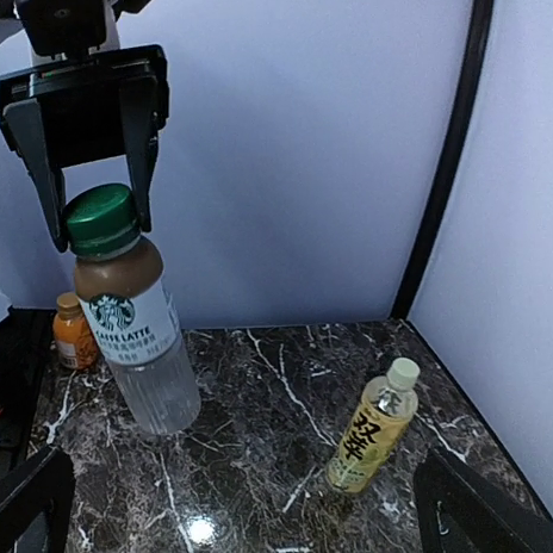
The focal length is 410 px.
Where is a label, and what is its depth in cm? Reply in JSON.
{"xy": [135, 329], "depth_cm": 21.0}
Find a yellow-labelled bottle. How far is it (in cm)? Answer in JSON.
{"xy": [384, 412], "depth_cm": 38.1}
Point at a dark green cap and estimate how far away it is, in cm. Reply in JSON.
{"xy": [101, 218], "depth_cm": 18.1}
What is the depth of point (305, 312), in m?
0.830
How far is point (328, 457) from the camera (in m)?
0.516
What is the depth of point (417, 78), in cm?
62.4
